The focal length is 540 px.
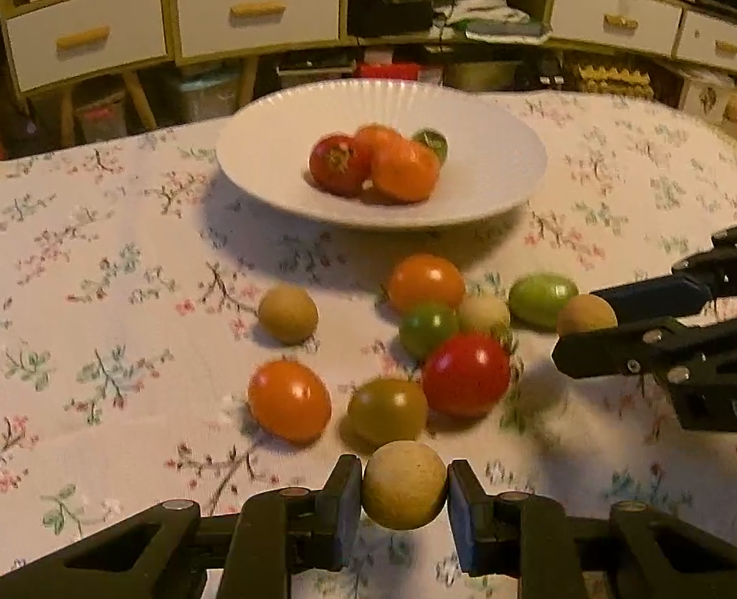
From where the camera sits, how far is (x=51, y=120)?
3.627 ft

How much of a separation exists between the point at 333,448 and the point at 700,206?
34.2 cm

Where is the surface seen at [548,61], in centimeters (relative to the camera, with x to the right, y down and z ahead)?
(47.7, -65.9, 129.7)

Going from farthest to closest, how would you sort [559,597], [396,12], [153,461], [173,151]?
[396,12] > [173,151] > [153,461] > [559,597]

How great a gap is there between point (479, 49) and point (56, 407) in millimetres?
1329

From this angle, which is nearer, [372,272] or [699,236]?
[372,272]

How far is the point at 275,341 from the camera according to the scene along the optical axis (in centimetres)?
25.5

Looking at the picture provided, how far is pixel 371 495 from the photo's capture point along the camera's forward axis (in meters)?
0.139

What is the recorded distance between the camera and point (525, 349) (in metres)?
0.251

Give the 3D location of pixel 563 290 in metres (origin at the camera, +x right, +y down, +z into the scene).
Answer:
(0.095, -0.006, 0.252)

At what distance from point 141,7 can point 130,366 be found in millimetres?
1054

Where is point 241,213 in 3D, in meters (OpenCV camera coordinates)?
(-0.081, -0.055, 0.332)

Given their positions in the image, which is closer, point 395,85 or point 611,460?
point 611,460

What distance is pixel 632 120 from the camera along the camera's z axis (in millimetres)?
486

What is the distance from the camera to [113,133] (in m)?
1.168

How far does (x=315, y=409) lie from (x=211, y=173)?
23.3 centimetres

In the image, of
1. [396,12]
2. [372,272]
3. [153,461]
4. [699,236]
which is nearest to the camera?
[153,461]

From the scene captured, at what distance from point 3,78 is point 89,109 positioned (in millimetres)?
284

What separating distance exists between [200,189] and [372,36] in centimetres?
97.6

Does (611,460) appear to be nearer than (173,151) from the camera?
Yes

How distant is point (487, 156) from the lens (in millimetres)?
355

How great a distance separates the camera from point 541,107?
484 mm

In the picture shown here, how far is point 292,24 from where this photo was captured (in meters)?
1.092
